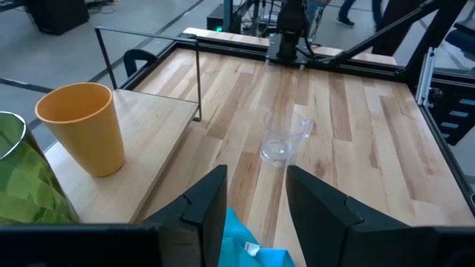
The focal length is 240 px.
**Question:** Quick question, how long is the orange-tan cup?
1) 4 centimetres
2) 24 centimetres
3) 13 centimetres
4) 7 centimetres
**Answer:** 3) 13 centimetres

**Question:** How wide does the hand have to open to take the orange-tan cup?
1) 80 centimetres
2) 8 centimetres
3) 17 centimetres
4) 37 centimetres
**Answer:** 2) 8 centimetres

**Question:** How far off is the orange-tan cup from whoever took this picture?
1) 33 centimetres
2) 73 centimetres
**Answer:** 1) 33 centimetres

